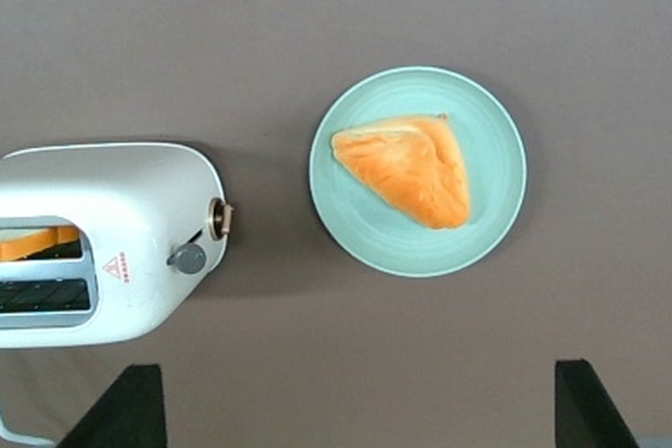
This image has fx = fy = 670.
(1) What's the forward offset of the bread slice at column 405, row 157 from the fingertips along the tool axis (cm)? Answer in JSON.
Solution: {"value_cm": 43.1}
